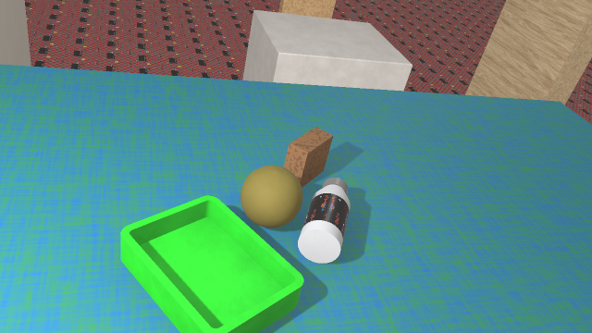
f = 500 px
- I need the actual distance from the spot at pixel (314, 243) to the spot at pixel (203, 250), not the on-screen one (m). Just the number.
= 0.109
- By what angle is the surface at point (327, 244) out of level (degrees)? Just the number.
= 90
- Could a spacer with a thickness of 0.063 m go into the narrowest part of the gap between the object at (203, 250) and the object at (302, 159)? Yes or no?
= Yes.
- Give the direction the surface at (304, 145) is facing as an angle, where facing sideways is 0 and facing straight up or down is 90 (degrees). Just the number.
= 89
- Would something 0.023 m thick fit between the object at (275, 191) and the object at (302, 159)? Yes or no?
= Yes.
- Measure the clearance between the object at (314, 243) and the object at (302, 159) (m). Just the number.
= 0.026
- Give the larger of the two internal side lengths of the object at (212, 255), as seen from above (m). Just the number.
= 0.131
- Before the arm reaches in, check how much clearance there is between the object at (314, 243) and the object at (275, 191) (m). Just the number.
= 0.009
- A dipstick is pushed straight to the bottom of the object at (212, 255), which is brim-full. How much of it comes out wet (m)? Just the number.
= 0.023
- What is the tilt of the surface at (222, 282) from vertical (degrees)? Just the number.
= 90
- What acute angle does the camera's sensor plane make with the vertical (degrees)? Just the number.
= 33
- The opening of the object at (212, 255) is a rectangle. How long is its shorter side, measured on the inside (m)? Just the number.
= 0.093
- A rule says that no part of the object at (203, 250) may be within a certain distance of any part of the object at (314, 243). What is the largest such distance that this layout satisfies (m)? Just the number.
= 0.037
